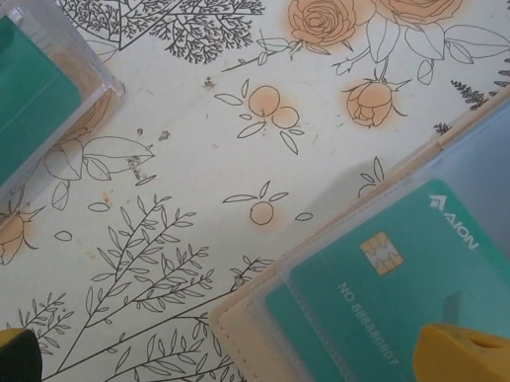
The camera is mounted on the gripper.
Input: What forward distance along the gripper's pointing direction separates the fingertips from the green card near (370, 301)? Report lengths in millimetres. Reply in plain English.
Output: The axial distance from the jaws to the green card near (370, 301) is 25 mm.
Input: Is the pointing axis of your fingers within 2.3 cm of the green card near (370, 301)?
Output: no
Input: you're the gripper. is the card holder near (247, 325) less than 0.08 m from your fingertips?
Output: yes
